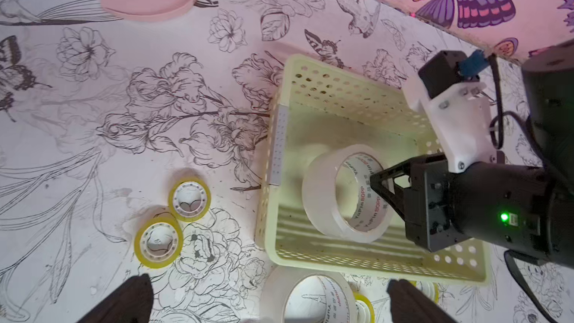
- TCP advance needed to reach the small yellow tape roll at column 158, row 238 (m): 0.139
- sideways offset of the small yellow tape roll at column 158, row 238 from fingertips (m; use signs: + is left): 0.119
